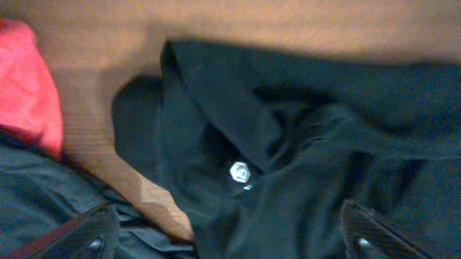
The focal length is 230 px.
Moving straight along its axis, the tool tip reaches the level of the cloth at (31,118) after 14.3 cm.
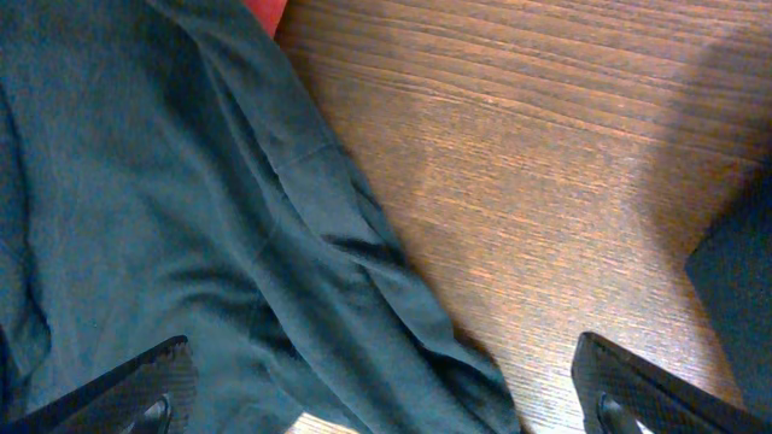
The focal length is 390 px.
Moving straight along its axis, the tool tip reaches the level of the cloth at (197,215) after 9.6 cm.
